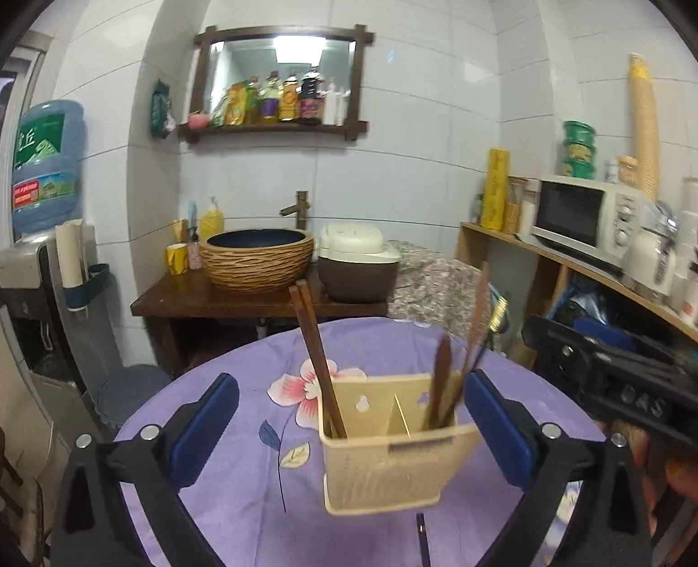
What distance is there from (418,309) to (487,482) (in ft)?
1.889

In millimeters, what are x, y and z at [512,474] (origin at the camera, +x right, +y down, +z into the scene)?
(51, 59, 60)

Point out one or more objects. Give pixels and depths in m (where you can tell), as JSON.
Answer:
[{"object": "woven basin", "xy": [255, 261], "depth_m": 0.724}, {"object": "purple floral cloth", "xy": [242, 488], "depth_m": 0.240}, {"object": "water dispenser", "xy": [42, 207]}, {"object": "rice cooker", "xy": [355, 270], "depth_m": 0.716}, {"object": "cream plastic utensil holder", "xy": [387, 456], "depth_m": 0.181}, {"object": "loose dark chopstick", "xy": [423, 552]}]

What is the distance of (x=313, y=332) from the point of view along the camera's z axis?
0.207 m

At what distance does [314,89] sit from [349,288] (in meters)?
0.760

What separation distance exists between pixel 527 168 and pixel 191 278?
1.446 metres

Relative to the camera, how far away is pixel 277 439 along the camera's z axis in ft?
1.051

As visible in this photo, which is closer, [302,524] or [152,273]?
[302,524]

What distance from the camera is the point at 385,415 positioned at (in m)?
0.248

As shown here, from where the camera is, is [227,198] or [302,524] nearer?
[302,524]

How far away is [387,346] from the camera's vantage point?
0.542 m

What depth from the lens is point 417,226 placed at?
1.230 m

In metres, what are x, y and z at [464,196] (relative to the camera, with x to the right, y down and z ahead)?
(0.555, -0.422, 1.216)

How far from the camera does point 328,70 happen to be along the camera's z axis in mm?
927

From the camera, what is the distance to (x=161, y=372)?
0.752 meters

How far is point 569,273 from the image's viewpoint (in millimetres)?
657

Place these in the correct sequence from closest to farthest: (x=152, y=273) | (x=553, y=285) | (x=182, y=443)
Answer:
(x=182, y=443) < (x=152, y=273) < (x=553, y=285)

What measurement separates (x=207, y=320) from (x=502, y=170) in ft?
4.683
